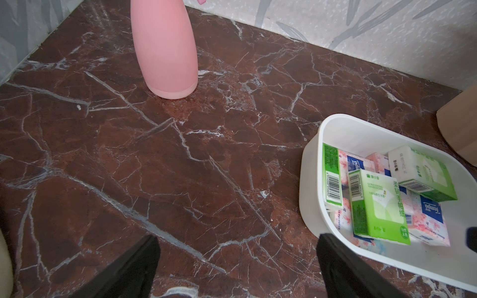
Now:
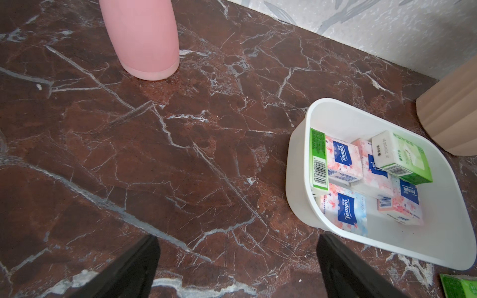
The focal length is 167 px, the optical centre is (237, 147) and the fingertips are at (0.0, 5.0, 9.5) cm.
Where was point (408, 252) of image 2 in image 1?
[431, 274]
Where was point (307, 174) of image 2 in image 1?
[320, 187]
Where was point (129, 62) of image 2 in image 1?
[154, 83]
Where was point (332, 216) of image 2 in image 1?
[347, 232]
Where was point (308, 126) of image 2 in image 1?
[321, 141]
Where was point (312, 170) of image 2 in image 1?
[325, 184]
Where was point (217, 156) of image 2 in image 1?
[231, 169]
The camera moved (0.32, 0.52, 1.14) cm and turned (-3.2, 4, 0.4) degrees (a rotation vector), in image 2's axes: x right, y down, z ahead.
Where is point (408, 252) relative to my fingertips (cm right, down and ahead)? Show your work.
Same point in image 1: (431, 274)
Lens distortion: small
Without the rotation = (431, 274) rotated by (3.2, -4, -0.4) degrees = (400, 250)
Parallax in x = 400 - 408 = -8 px, too small to triangulate
Depth: about 17.5 cm
Right of the camera: about 18.0 cm
Down from the camera: about 10.3 cm
Offset = (right, down, depth) - fingertips = (18.0, 10.3, 17.5) - (0.0, 5.0, 9.5) = (18.0, 5.3, 8.0) cm
Between the fingers? no
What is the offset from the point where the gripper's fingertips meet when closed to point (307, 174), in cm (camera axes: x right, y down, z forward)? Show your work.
Same point in image 1: (320, 187)
Lens distortion: small
Without the rotation = (320, 187) rotated by (3.2, -4, -0.4) degrees = (305, 176)
Parallax in x = 305 - 307 = -2 px, too small to triangulate
Depth: about 17.7 cm
Right of the camera: about 7.4 cm
Down from the camera: about 2.6 cm
Offset = (right, down, depth) - fingertips = (7.4, 2.6, 17.7) - (0.0, 5.0, 9.5) = (7.4, -2.4, 8.2) cm
Between the fingers? no
